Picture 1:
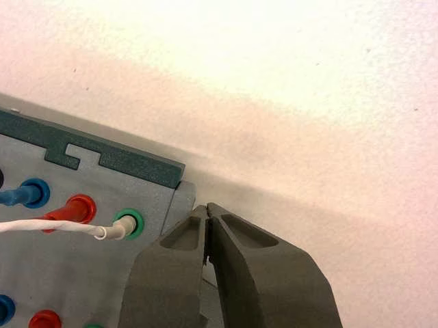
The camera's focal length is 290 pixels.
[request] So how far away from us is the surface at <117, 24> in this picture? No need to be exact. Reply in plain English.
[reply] Seen from the camera, the surface at <117, 24> lies at a depth of 8 inches.
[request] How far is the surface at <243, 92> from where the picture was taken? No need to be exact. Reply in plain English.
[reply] The distance from the camera to the surface at <243, 92> comes out to 9 inches.
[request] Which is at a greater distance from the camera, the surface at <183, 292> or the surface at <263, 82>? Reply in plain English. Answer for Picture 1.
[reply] Of the surface at <183, 292> and the surface at <263, 82>, the camera is farther from the surface at <263, 82>.
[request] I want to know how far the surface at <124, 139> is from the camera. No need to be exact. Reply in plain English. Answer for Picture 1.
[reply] The surface at <124, 139> sits 8 inches from the camera.
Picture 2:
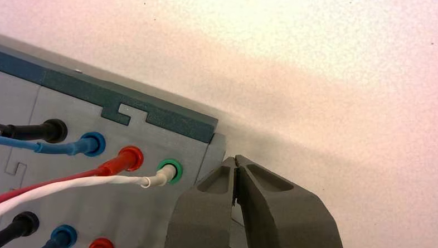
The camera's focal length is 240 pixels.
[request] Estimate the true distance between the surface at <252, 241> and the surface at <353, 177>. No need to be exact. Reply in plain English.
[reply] The surface at <252, 241> and the surface at <353, 177> are 6 inches apart.
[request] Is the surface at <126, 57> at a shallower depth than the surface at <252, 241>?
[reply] No.
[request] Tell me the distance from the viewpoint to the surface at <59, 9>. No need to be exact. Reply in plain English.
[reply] The surface at <59, 9> is at a depth of 8 inches.
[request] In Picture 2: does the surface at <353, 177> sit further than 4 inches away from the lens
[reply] Yes.
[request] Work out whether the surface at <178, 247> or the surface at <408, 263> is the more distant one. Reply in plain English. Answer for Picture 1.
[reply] Of the surface at <178, 247> and the surface at <408, 263>, the camera is farther from the surface at <408, 263>.
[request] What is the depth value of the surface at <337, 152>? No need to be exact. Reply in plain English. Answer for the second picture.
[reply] The camera is separated from the surface at <337, 152> by 8 inches.
